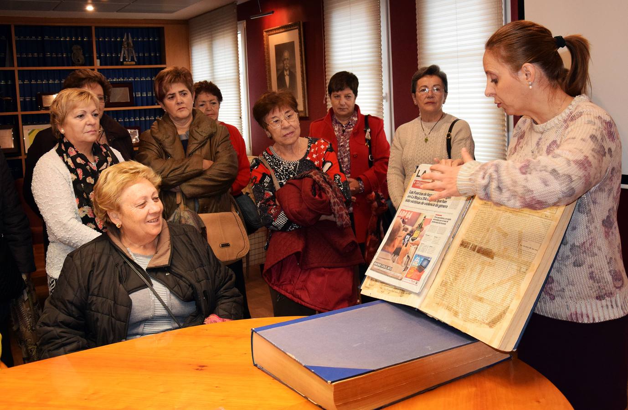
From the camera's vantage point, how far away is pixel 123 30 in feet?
27.5

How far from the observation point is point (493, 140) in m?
4.43

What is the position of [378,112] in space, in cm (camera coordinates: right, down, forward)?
(65, -92, 558)

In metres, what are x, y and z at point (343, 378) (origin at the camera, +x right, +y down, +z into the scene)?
(0.05, 0.29, 0.95)

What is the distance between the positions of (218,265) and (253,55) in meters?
5.89

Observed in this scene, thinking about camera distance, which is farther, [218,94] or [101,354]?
[218,94]

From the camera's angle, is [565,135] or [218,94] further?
[218,94]

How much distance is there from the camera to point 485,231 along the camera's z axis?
4.16 feet

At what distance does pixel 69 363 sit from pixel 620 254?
1416mm

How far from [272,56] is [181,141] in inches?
169

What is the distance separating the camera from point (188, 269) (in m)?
2.09

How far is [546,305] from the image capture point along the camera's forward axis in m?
1.46

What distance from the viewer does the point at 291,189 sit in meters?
2.49

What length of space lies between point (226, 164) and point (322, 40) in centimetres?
371

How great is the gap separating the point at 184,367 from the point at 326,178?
139 cm

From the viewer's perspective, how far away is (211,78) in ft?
28.7

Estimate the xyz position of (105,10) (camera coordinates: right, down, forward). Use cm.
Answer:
(-279, -260, 750)

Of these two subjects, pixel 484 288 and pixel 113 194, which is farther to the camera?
pixel 113 194

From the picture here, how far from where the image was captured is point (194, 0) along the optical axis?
719cm

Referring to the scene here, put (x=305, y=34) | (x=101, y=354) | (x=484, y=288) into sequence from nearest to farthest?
(x=484, y=288), (x=101, y=354), (x=305, y=34)

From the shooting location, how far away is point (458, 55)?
15.2 ft

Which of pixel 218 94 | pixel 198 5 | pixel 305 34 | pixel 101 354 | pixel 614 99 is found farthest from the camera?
pixel 198 5

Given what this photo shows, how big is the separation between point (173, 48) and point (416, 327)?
8.44m
